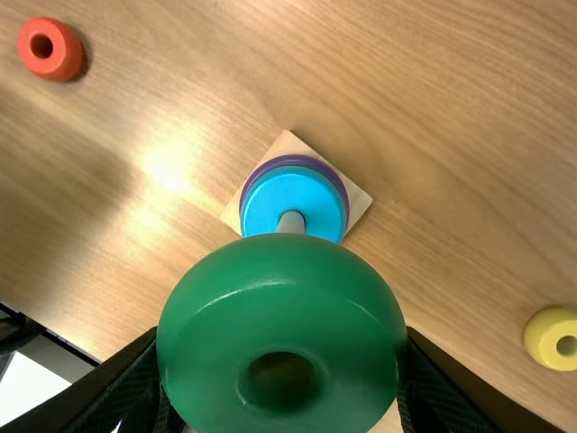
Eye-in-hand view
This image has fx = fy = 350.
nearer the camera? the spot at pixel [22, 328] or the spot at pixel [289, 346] the spot at pixel [289, 346]
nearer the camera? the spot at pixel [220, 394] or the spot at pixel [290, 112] the spot at pixel [220, 394]
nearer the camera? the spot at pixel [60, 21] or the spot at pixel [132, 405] the spot at pixel [132, 405]
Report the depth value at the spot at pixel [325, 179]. 20.4 cm
